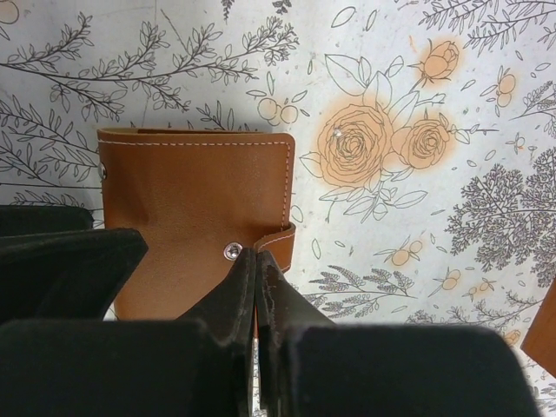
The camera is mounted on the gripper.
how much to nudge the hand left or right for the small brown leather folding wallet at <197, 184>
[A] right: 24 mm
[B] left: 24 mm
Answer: [B]
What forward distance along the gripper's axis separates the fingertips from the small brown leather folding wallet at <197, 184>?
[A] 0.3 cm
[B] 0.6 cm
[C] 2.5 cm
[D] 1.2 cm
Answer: [C]
